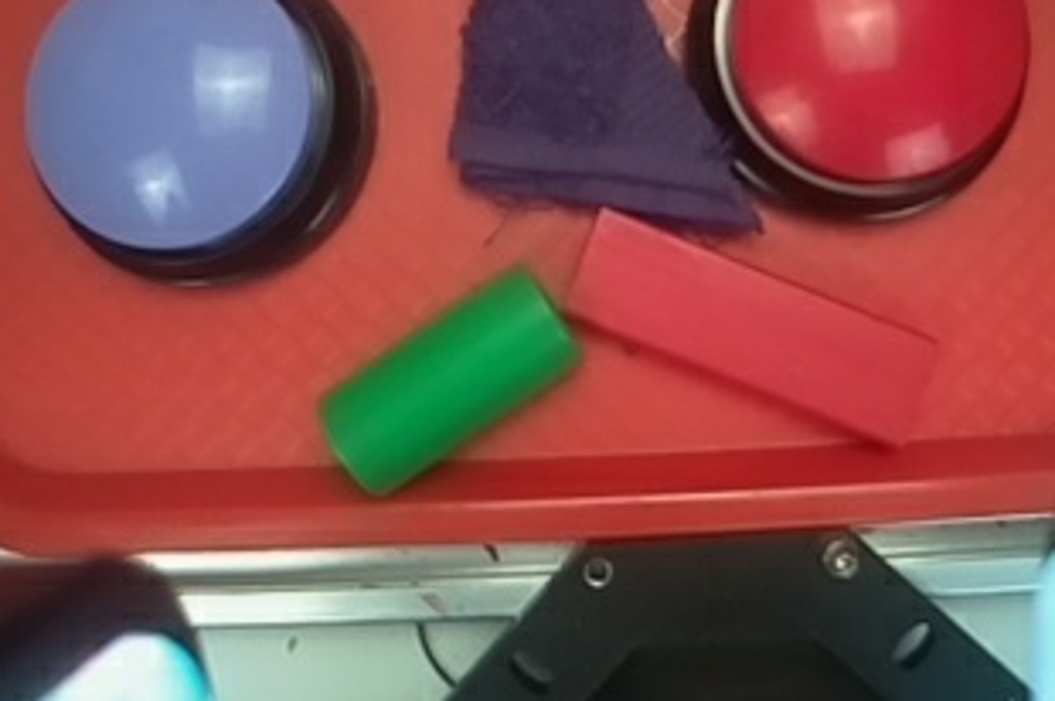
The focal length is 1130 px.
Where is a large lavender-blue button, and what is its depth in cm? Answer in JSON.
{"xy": [182, 107], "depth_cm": 25.0}
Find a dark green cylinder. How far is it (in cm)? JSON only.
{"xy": [447, 379], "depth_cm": 26.9}
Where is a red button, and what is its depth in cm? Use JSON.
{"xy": [869, 35], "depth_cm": 25.8}
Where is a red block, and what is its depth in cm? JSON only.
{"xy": [750, 324], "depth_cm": 28.1}
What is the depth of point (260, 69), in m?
0.253
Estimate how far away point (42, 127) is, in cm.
25.4
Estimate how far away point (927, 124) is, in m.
0.262
